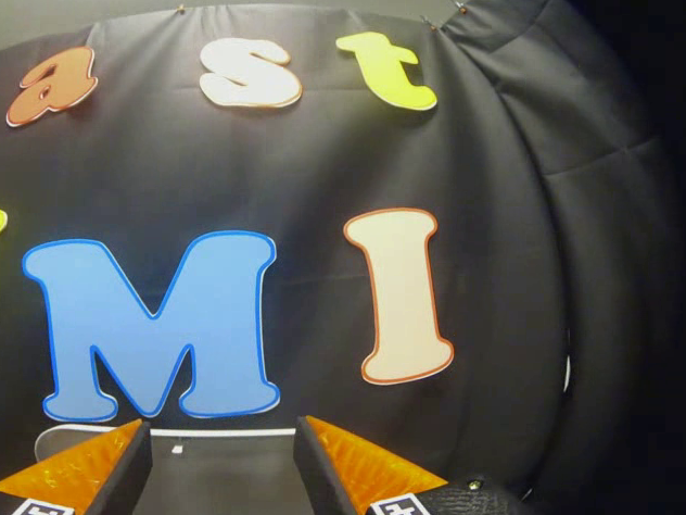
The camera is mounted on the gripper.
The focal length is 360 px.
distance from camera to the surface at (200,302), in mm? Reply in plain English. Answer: The depth is 413 millimetres.
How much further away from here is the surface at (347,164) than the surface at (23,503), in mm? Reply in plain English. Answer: The surface at (347,164) is 498 millimetres farther back.
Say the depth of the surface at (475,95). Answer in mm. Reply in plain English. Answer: I'd say 671 millimetres.
